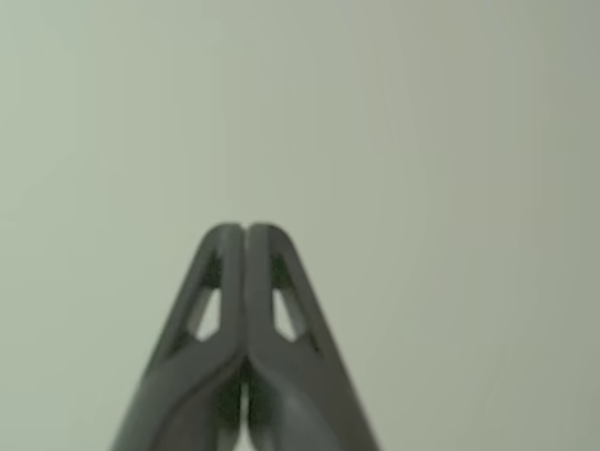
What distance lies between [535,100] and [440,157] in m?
0.108

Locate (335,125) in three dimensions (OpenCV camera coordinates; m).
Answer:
(0.035, -0.102, 0.738)

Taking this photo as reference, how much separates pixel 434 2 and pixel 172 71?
0.258 metres

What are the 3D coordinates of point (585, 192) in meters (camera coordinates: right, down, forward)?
(0.301, -0.036, 0.786)

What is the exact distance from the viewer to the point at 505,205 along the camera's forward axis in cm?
79.2

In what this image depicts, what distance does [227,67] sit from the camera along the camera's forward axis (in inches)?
27.69

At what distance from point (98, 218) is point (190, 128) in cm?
15.2

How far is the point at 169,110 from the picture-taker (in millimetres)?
724

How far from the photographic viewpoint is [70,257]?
81.1 centimetres

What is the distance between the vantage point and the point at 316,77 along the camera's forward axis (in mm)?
712

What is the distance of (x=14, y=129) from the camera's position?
72.8cm

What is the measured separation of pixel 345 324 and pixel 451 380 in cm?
16.2

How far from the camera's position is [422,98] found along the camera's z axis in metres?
0.726

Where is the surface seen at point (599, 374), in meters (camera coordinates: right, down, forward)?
(0.367, 0.183, 0.918)

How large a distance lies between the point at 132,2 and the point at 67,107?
130 millimetres

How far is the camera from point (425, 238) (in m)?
0.811

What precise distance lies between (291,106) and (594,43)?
0.296 m

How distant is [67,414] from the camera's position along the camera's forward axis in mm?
936
